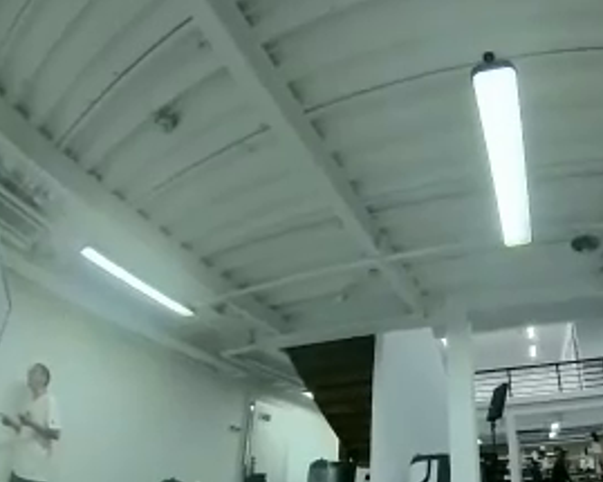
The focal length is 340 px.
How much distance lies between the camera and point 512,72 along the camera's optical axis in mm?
1176

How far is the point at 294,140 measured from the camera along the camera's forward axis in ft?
6.257

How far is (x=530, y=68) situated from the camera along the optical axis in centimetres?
138.4

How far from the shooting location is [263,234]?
2935 millimetres

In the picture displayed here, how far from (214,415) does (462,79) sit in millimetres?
4562

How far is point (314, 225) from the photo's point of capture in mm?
2737

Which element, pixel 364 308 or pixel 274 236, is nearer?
pixel 274 236

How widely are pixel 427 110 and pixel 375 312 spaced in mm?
2145

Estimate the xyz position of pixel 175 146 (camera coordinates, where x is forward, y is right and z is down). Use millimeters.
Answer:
(2391, -815, -606)

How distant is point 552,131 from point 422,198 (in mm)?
942

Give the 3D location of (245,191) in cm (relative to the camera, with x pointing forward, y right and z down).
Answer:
(260.1, -39.1, -34.3)

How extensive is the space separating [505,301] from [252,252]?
7.558ft

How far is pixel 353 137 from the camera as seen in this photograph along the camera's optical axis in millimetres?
2044

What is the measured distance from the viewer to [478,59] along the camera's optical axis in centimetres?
146.1

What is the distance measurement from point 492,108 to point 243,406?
187.41 inches

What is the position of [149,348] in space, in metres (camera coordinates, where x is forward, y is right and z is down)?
(4.124, -1.853, 1.143)

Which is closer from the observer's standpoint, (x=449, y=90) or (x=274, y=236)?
(x=449, y=90)

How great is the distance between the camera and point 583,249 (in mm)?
1640

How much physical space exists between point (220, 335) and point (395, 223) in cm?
285.8

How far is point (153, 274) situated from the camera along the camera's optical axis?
350.9cm

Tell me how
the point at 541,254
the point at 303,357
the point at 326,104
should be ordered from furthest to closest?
the point at 303,357
the point at 541,254
the point at 326,104

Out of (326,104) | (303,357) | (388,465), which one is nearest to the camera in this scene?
(326,104)

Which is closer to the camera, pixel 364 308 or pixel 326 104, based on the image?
pixel 326 104
